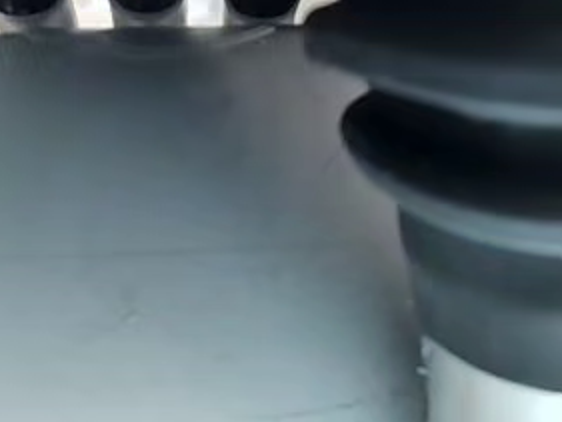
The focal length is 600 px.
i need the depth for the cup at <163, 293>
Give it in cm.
7.8

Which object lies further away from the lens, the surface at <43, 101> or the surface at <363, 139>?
surface at <43, 101>

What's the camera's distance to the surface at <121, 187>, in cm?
8.2

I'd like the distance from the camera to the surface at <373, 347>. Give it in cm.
7.9

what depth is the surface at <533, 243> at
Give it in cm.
5.2

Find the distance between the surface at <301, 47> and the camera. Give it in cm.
9.2

